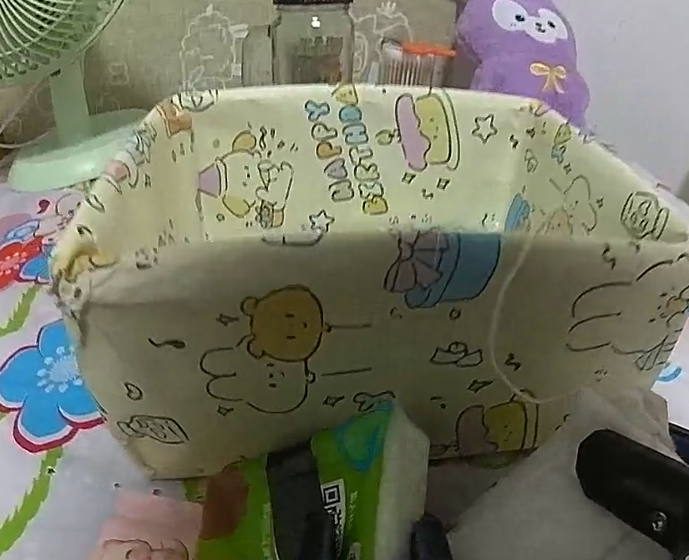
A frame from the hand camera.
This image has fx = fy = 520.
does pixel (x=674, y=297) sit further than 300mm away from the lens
no
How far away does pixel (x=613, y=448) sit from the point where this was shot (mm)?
107mm from the camera.
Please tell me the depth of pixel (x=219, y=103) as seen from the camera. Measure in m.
Pixel (x=219, y=103) sits about 0.237m away.
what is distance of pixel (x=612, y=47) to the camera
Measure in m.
Approximately 0.595m.
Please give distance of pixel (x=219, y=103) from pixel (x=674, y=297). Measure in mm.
Just about 210mm.
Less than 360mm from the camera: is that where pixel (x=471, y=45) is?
no
